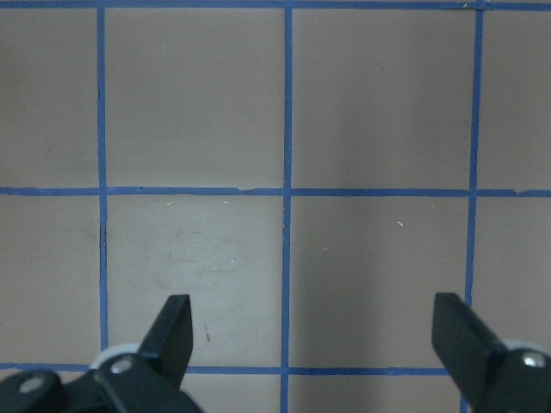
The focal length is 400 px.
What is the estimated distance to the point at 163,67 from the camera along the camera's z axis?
0.514 m

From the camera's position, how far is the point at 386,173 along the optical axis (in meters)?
0.520

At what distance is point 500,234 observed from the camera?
1.717 feet

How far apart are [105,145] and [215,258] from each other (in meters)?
0.204

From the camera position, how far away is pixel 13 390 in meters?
0.090

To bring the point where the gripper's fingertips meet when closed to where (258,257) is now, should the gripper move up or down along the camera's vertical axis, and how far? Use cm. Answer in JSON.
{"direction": "down", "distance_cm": 3.0}

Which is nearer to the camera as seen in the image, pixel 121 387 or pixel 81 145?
pixel 121 387

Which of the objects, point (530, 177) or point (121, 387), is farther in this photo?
point (530, 177)

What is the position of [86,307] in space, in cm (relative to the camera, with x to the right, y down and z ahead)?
(-25.9, 13.6, 53.2)

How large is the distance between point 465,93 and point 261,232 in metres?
0.317

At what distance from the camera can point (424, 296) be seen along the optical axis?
52.8 cm

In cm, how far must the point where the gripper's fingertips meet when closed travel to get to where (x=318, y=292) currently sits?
37.9

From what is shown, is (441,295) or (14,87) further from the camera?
(14,87)

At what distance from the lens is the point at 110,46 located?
1.682 feet

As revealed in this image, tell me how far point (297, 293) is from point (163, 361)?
16.81 inches

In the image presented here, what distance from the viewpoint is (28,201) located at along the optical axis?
20.63 inches

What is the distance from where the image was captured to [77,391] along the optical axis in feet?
0.319

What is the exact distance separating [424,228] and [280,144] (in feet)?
0.712

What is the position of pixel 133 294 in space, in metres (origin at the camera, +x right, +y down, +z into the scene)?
(-0.197, 0.118, 0.530)

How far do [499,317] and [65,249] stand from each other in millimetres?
577

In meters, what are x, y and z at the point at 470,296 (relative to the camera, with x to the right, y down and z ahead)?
(0.247, 0.120, 0.528)

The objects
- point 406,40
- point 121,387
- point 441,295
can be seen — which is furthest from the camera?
point 406,40

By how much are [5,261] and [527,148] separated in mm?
696

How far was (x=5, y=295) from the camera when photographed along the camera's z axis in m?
0.531

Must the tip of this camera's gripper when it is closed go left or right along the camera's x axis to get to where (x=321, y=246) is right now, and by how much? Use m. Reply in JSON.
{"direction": "right", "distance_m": 0.040}

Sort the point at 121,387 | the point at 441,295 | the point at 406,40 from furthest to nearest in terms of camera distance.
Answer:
1. the point at 406,40
2. the point at 441,295
3. the point at 121,387

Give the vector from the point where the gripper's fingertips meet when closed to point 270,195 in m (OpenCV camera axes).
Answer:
(-0.027, -0.051, 0.363)
